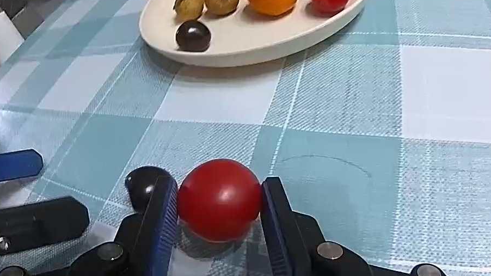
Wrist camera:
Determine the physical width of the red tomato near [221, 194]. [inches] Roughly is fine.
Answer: Probably around 1 in.
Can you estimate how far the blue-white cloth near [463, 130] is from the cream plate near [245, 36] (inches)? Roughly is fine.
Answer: About 6 in.
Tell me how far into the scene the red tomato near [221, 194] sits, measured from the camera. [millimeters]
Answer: About 114 mm.
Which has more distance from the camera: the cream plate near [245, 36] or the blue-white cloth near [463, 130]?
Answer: The cream plate lies farther out.
